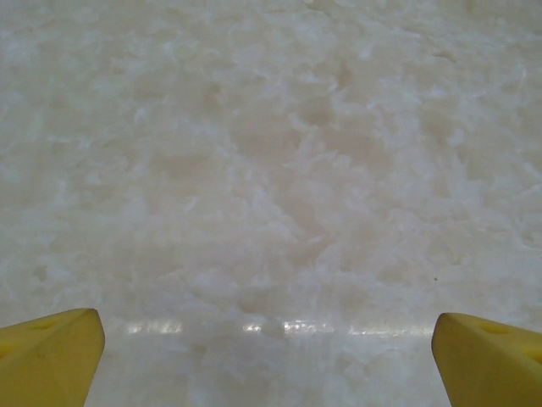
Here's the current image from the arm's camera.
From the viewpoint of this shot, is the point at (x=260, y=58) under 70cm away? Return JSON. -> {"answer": true}
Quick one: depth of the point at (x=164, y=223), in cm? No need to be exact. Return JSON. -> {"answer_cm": 30}
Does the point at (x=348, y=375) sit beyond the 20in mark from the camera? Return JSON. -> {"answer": false}
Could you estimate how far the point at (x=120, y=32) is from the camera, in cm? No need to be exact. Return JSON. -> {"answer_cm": 35}
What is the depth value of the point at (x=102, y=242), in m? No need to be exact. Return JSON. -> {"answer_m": 0.29}
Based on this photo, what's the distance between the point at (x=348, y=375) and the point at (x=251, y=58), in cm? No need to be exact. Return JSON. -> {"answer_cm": 32}
